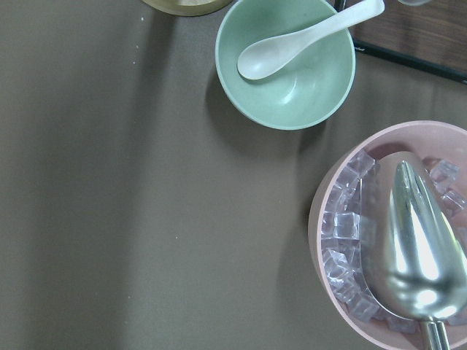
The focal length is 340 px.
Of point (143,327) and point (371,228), point (143,327) is lower.
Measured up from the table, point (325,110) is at 5 cm.
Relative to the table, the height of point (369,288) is 7 cm.
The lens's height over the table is 35 cm.
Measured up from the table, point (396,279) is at 9 cm.
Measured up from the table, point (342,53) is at 5 cm.
